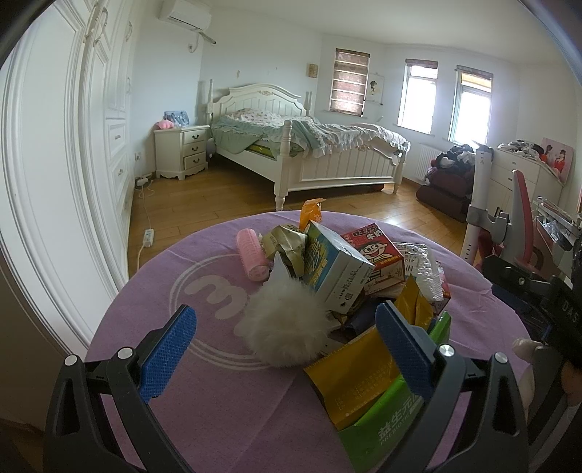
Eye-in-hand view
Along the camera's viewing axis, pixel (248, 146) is 1.99 meters out.
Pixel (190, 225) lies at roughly 1.46 meters from the camera.
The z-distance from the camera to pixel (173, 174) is 2.21 meters.
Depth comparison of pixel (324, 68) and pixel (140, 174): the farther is pixel (324, 68).
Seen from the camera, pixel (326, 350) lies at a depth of 0.18 meters.
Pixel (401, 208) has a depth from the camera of 2.22 meters.
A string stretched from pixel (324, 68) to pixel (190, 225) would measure 3.82 meters.
